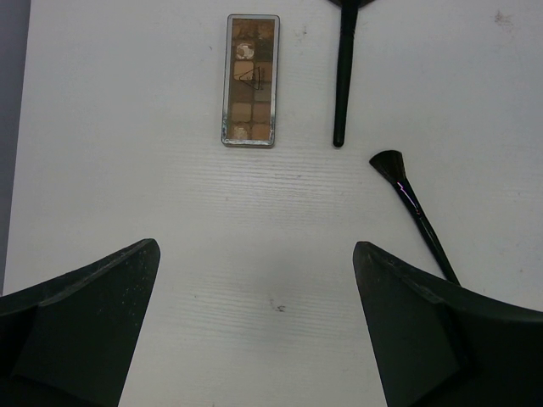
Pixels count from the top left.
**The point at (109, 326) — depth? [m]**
around 0.10 m

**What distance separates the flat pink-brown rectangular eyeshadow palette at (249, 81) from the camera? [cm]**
around 32 cm

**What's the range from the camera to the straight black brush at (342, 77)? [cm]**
around 32 cm

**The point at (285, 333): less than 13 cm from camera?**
no

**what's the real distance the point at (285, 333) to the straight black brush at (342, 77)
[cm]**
around 25 cm

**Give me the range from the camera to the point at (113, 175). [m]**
around 0.33 m

